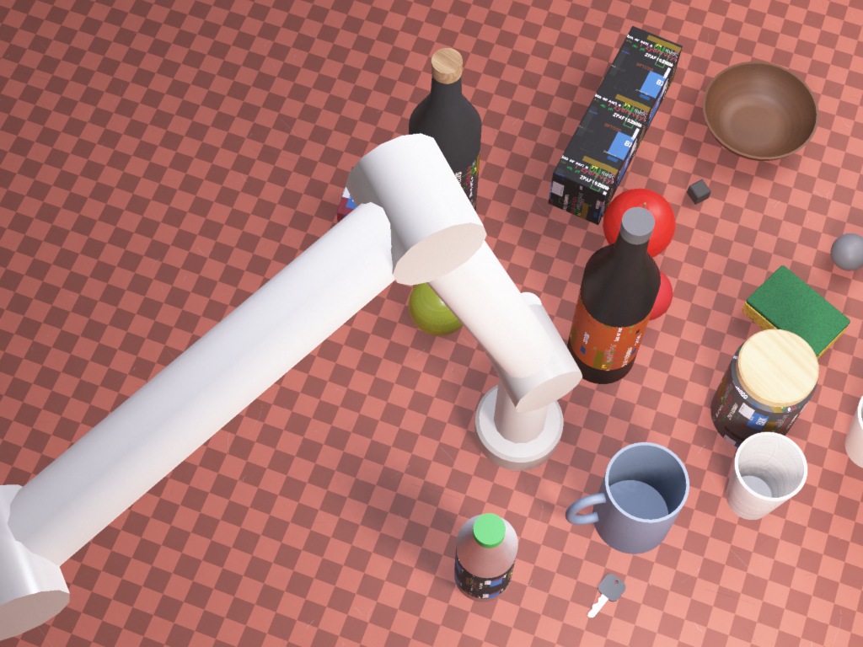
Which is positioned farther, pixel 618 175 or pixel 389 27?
pixel 389 27

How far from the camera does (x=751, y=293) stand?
160.2 cm

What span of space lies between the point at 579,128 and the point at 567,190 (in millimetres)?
73

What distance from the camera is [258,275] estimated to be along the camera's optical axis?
63.32 inches

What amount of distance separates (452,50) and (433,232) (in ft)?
1.590

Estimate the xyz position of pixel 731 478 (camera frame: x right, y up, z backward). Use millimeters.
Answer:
(306, -158, -1450)

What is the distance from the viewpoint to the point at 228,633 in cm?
144.0

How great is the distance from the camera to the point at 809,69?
5.673 ft

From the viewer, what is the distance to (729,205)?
1649 mm

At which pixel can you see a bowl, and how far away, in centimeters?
[760, 110], 169.9 centimeters

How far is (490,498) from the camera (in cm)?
150.0

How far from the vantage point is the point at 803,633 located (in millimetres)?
1443

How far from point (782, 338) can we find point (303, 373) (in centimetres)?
51.1

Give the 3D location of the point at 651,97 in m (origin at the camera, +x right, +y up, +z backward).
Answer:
(0.251, 0.259, -1.626)

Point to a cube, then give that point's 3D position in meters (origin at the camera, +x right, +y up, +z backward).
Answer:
[699, 192], at (0.308, 0.151, -1.635)

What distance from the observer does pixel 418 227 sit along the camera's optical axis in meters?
0.939

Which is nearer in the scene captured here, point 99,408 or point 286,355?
point 286,355

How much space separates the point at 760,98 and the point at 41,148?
857 mm

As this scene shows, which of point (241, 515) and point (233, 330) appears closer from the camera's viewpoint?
point (233, 330)
